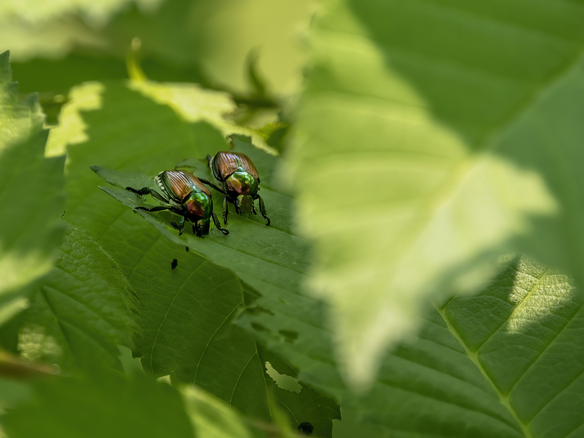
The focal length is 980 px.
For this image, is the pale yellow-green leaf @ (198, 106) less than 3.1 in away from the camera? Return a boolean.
false
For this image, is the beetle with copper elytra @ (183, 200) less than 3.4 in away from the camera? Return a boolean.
false
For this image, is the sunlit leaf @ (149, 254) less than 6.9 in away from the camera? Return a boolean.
true
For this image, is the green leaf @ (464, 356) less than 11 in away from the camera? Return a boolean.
true
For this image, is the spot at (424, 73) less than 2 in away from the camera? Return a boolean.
false
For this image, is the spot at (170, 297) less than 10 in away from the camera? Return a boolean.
true
